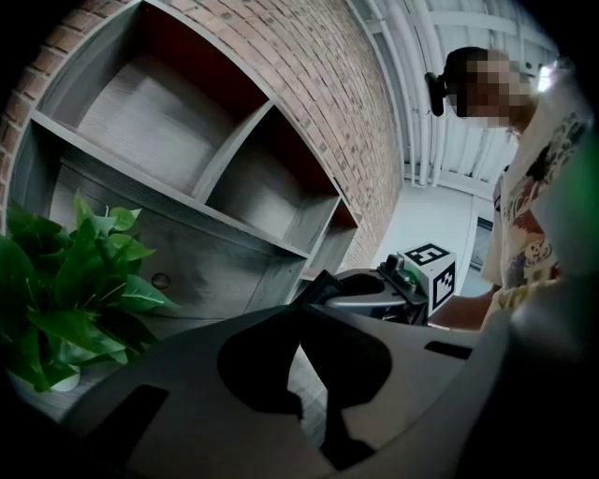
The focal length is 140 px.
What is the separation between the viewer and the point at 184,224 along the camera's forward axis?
0.873 feet

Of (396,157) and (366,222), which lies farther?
(396,157)

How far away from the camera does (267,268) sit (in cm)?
48.0

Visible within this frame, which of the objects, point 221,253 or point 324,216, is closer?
point 221,253

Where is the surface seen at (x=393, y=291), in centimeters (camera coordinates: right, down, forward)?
(12.6, 7.1, 15.9)

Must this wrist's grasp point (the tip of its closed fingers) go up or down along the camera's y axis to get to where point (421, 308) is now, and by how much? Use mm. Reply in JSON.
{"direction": "down", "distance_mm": 34}

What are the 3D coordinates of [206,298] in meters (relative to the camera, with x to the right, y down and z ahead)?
(-0.271, 0.182, 0.358)

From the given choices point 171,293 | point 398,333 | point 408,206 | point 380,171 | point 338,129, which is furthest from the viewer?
point 408,206

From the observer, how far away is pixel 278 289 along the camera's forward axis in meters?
0.425

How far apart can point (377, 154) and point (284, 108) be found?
0.949 meters

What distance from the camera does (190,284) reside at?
1.035ft

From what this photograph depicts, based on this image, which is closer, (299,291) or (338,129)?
(338,129)

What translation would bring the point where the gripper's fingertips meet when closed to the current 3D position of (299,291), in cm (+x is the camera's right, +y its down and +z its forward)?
(-0.3, 21.0, 55.7)

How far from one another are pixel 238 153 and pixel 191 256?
276 mm

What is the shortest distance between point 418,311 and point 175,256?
466 mm

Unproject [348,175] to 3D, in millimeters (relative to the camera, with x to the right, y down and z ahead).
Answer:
(260, -321, 670)

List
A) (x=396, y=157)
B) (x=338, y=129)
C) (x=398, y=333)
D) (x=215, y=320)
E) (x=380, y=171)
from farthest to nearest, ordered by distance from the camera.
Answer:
(x=396, y=157)
(x=380, y=171)
(x=338, y=129)
(x=215, y=320)
(x=398, y=333)

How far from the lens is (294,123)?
225 mm

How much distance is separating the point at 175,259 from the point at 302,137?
0.397 metres

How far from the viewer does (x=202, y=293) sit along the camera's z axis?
346mm

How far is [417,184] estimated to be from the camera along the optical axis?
1510 millimetres

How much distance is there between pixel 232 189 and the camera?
320mm

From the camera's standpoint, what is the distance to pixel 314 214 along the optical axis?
1.445 ft

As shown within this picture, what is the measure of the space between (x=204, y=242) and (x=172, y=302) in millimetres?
197

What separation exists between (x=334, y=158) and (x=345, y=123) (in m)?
0.196

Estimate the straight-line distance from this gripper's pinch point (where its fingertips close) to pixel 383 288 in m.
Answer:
0.127

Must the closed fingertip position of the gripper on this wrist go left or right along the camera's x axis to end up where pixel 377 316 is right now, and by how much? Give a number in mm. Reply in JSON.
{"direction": "right", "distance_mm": 89}
